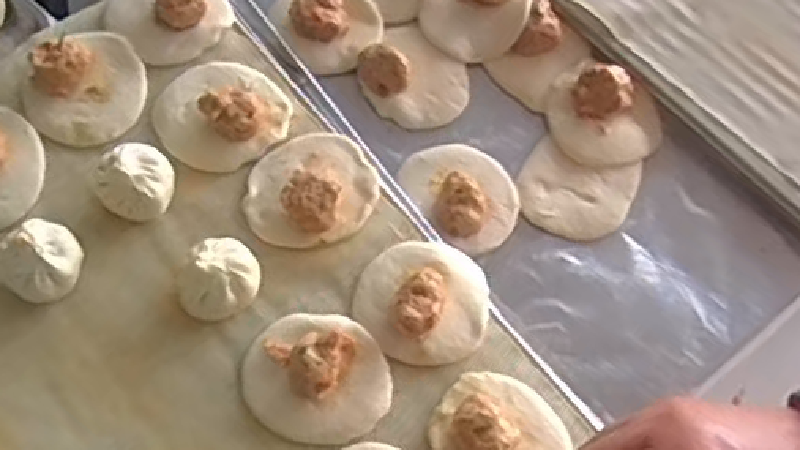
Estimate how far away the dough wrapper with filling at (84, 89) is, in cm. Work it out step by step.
Endpoints: (20, 89), (148, 89)
Real size ≈ 9.5 cm
Size in the image = 148 - 20 = 128 px
Focal length ≈ 880 px
Depth = focal length * real size / size in the image = 880 * 9.5 / 128 = 65.3 cm
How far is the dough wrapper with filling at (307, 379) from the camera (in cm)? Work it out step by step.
Endpoints: (239, 379), (393, 380)
Real size ≈ 10.1 cm
Size in the image = sqrt((393 - 239)^2 + (380 - 379)^2) = 154 px
Depth = focal length * real size / size in the image = 880 * 10.1 / 154 = 57.7 cm
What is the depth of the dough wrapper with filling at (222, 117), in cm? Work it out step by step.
Endpoints: (150, 114), (294, 114)
Real size ≈ 10.5 cm
Size in the image = 294 - 150 = 144 px
Depth = focal length * real size / size in the image = 880 * 10.5 / 144 = 64.2 cm
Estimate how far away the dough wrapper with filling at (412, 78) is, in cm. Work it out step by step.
Endpoints: (368, 47), (455, 120)
Real size ≈ 9.2 cm
Size in the image = sqrt((455 - 368)^2 + (120 - 47)^2) = 114 px
Depth = focal length * real size / size in the image = 880 * 9.2 / 114 = 71.0 cm
